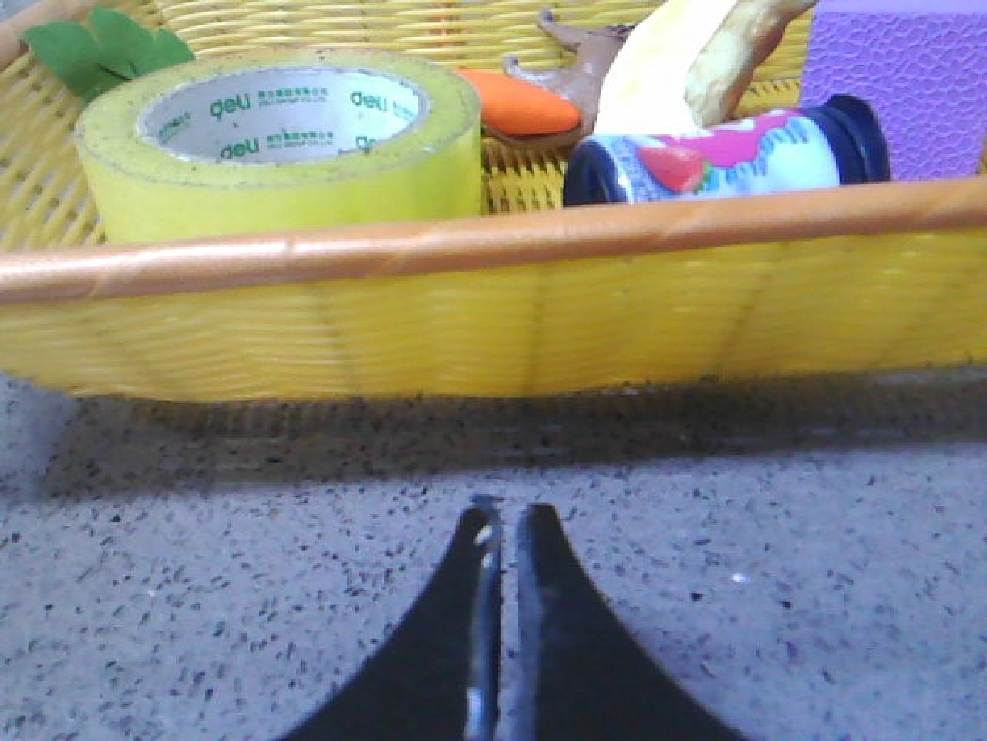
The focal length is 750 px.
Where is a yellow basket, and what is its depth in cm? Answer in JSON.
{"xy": [464, 317], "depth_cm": 15.0}
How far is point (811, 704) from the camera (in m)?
0.14
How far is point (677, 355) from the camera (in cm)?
17.3
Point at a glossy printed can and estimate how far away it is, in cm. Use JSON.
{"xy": [725, 150], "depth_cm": 19.9}
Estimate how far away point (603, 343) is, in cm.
16.5
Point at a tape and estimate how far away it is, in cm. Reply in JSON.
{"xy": [279, 142], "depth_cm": 26.2}
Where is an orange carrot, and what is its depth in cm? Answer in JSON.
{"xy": [523, 104], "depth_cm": 30.0}
